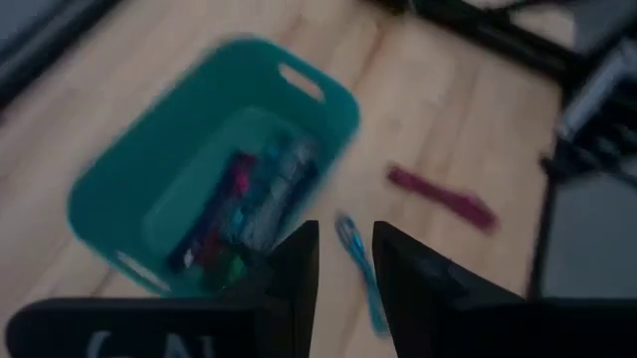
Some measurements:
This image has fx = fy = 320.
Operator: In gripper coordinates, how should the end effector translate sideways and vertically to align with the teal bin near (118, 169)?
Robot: left 8.4 inches / down 1.6 inches
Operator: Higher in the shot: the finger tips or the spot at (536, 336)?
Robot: the finger tips
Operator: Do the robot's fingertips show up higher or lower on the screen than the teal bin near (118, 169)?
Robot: lower
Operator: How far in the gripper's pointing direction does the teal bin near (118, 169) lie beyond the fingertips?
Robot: 8.2 inches
